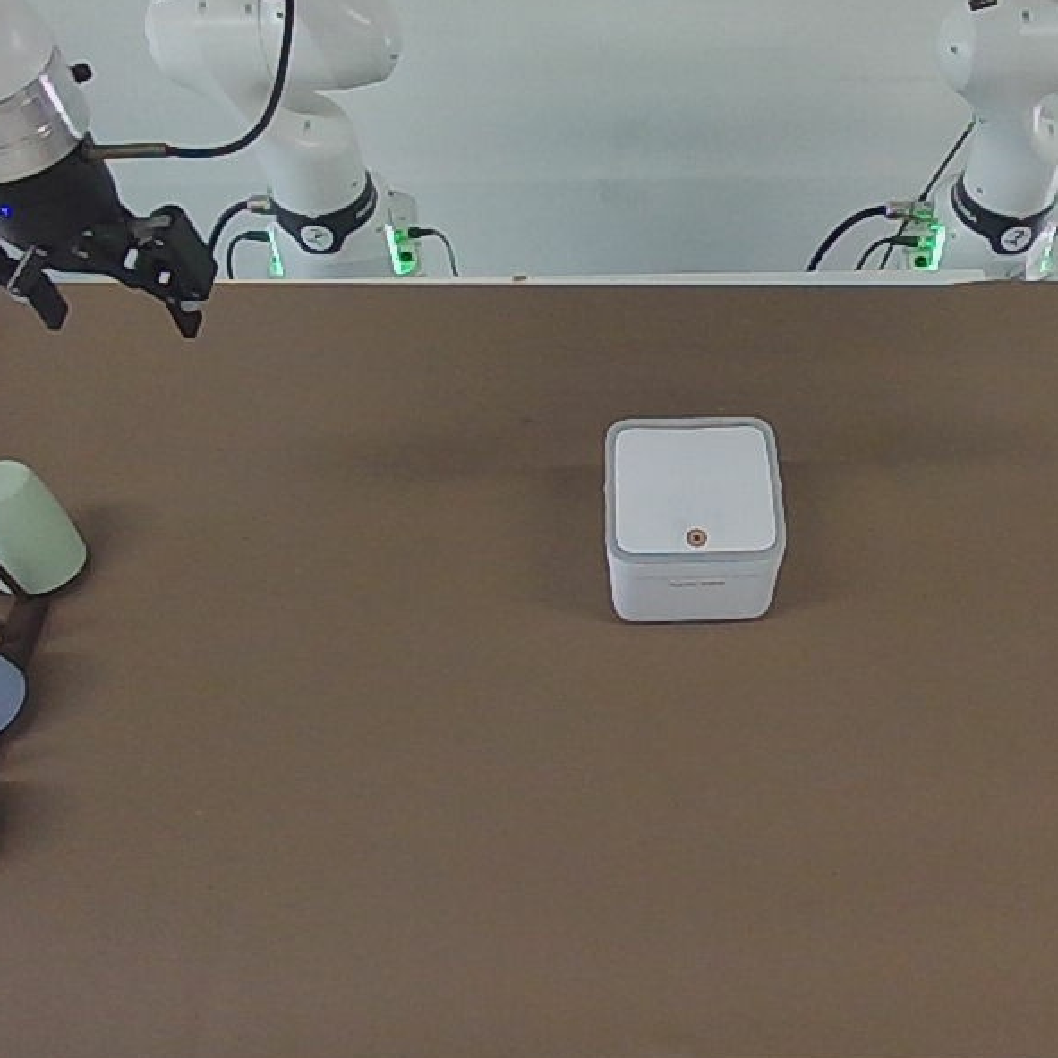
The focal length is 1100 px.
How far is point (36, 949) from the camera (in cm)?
82.2
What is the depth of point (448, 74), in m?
1.715
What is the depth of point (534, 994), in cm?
81.2
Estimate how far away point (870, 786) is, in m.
0.909
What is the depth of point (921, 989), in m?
0.818
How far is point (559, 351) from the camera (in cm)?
118.7
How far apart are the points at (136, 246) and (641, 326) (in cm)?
62.1
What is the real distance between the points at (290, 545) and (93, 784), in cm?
26.1
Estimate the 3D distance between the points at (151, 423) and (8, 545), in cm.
21.7
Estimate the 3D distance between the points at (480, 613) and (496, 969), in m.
0.306
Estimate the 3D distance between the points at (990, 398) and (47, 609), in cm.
93.5
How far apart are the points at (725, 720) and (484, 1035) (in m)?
0.307
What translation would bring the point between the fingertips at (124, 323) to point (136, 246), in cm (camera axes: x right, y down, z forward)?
5.0, -3.3, -8.5
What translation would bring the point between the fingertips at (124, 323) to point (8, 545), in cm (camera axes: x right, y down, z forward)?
-19.2, 15.9, 18.8
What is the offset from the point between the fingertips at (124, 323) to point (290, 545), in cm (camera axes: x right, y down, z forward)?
1.4, 16.4, 28.9
